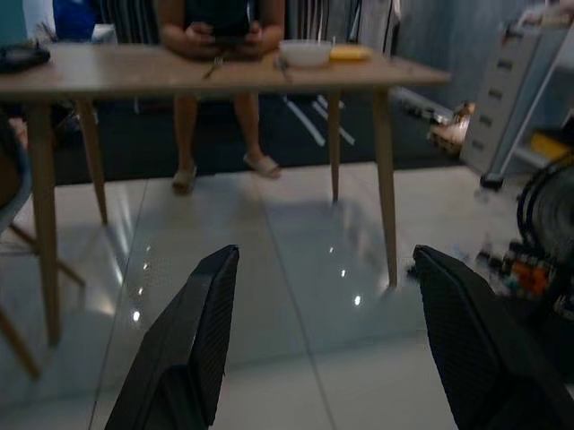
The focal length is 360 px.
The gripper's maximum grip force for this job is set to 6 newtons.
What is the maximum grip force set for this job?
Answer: 6 newtons
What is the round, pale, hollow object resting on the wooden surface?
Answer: A bowl
Which has the larger distance to the camera, point (114, 229) or point (305, 55)?
Answer: point (114, 229)
hey which is further back, point (130, 58) or point (120, 221)
Answer: point (120, 221)
How far into the scene is point (294, 387), counting from the camera? Use centimetres.
Answer: 93.0
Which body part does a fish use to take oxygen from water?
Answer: A fish uses its gills to take oxygen from water.
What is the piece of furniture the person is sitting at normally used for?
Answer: Eating or working at
The bowl near (304, 53) is how far from the camera? Use centimetres.
Answer: 90.1
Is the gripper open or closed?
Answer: Open
